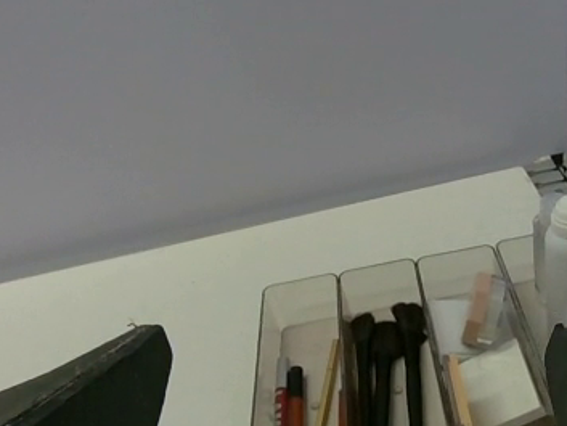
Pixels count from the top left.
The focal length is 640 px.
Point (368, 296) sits 64.0 centimeters from the camera.
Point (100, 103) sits 80.7 centimeters from the camera.
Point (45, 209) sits 90.1 centimeters from the camera.
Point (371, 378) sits 57.6 centimeters from the camera.
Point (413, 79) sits 78.0 centimeters from the camera.
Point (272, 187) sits 87.5 centimeters from the camera.
